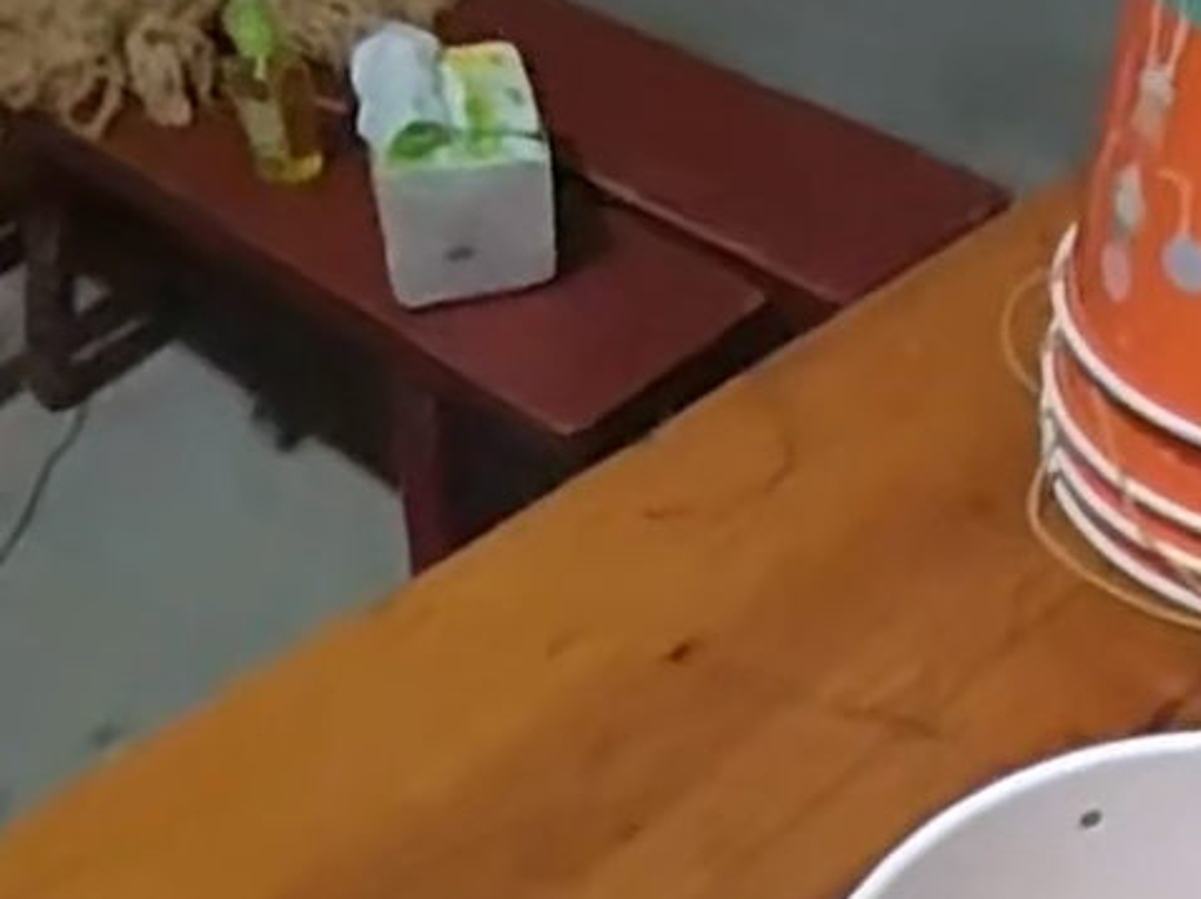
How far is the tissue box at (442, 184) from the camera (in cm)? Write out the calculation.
Opposite edges: (400, 25), (457, 306)
Physical size ~ 16.1 cm
Size in pixels = sqrt((457 - 400)**2 + (306 - 25)**2) = 287 px
Focal length ~ 1780 px
Depth = focal length * physical size / size in pixels = 1780 * 16.1 / 287 = 99.9 cm
